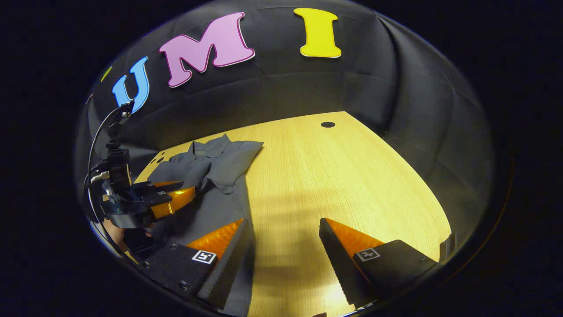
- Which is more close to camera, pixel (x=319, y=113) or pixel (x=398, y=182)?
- Pixel (x=398, y=182)
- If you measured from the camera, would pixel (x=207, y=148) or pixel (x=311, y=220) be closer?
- Pixel (x=311, y=220)
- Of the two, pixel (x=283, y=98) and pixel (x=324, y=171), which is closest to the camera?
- Pixel (x=324, y=171)
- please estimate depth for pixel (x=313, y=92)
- 51.0 centimetres
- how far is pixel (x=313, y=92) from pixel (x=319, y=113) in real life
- 12.7 centimetres
